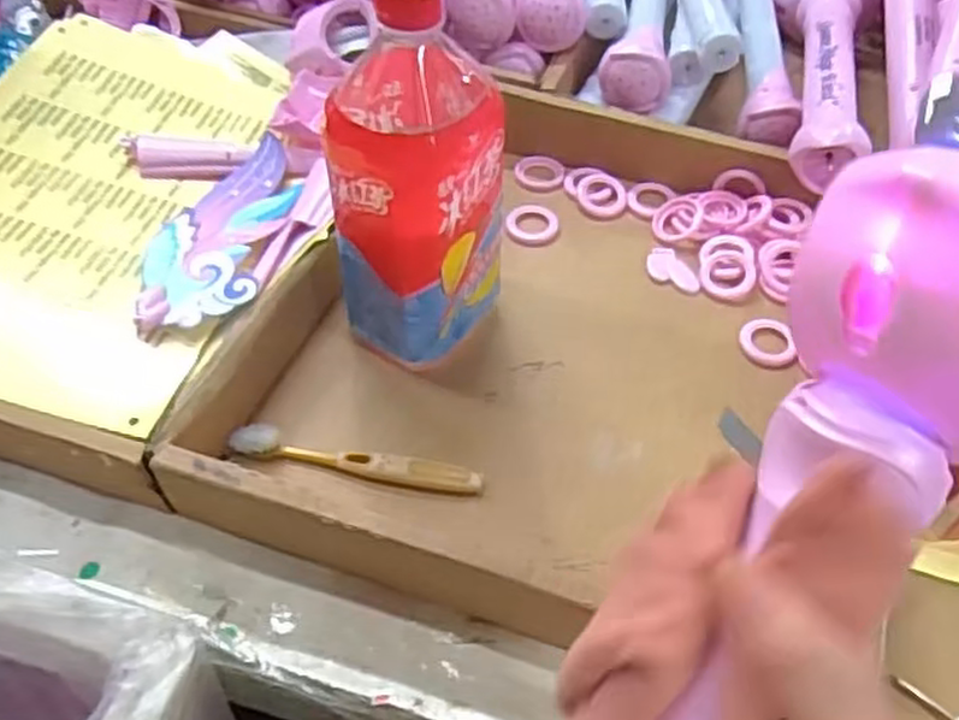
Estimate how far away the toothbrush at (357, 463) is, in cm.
48.3
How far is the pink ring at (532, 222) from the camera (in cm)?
61.5
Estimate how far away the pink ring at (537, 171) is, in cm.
65.8
